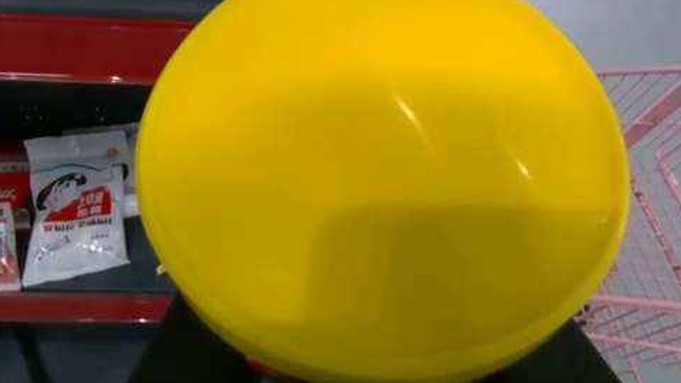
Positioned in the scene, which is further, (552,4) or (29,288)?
(552,4)

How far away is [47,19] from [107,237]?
0.40m

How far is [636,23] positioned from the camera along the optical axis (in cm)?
224.8

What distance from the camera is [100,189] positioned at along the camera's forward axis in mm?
626

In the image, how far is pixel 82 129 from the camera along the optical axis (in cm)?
68.2

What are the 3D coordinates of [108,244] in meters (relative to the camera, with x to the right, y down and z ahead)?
(-0.313, 0.072, 0.606)

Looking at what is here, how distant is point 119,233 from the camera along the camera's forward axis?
0.62m

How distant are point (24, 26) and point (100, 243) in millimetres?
399

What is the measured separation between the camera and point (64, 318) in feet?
1.97

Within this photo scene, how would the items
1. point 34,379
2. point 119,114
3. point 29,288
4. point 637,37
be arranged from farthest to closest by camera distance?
point 637,37
point 34,379
point 119,114
point 29,288

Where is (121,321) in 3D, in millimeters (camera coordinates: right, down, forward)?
(-296, 175, 606)

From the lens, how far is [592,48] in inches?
82.66

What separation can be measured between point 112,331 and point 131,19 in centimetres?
84.3

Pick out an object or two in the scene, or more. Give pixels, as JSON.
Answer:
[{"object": "held can", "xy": [383, 161]}]

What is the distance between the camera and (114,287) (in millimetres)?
592

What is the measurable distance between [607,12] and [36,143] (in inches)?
98.06

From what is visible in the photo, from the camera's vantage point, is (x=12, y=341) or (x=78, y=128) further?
(x=12, y=341)

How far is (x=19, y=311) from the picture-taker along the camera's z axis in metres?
0.59
